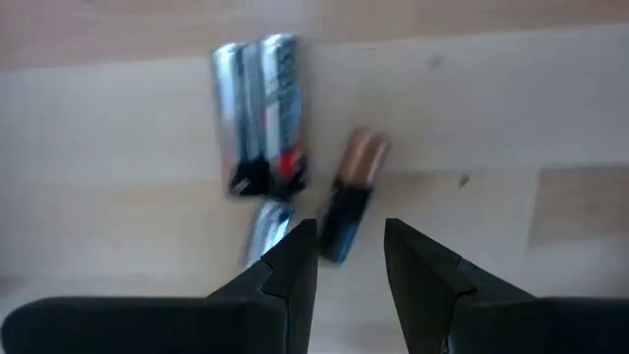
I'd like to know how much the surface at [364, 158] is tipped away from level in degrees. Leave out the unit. 5
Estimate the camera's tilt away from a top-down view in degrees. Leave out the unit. 20
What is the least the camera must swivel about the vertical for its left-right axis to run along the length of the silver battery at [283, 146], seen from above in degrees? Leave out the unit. 89
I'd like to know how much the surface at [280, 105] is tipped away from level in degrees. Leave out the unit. 26
